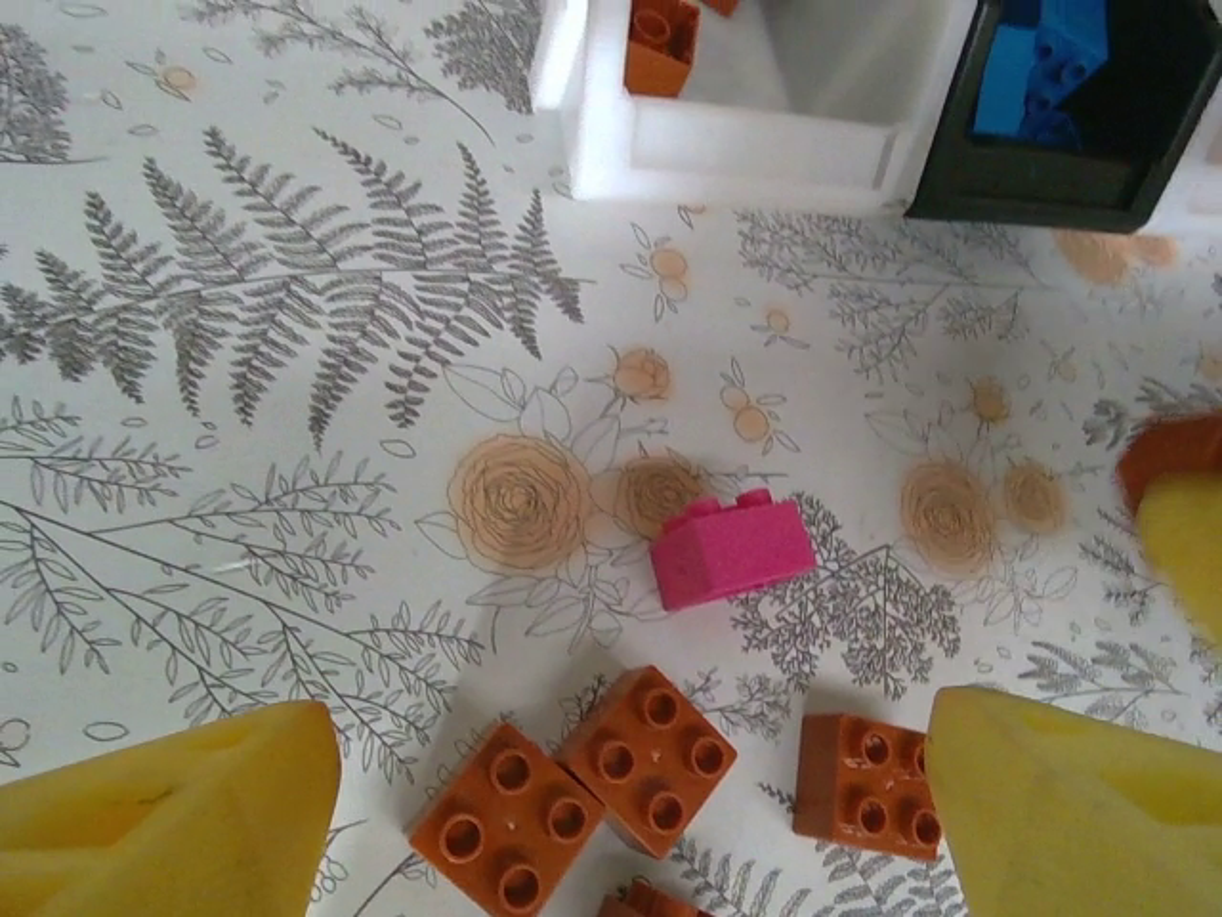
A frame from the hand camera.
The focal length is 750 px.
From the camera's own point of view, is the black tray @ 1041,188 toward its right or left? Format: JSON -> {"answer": "right"}
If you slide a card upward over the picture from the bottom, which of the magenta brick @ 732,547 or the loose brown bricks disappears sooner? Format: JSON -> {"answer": "the loose brown bricks"}
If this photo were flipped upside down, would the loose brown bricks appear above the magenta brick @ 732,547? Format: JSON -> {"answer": "yes"}
